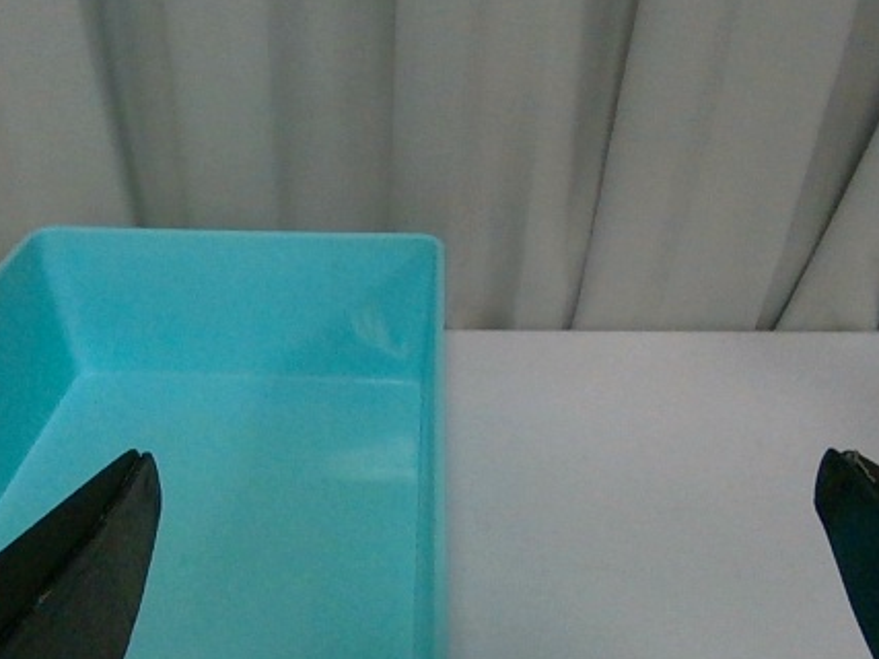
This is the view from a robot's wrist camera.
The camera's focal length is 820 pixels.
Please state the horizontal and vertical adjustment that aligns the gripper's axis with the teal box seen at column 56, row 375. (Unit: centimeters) 21.7 centimeters to the left, 22.5 centimeters down
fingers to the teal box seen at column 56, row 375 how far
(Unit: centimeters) 44.9 centimeters
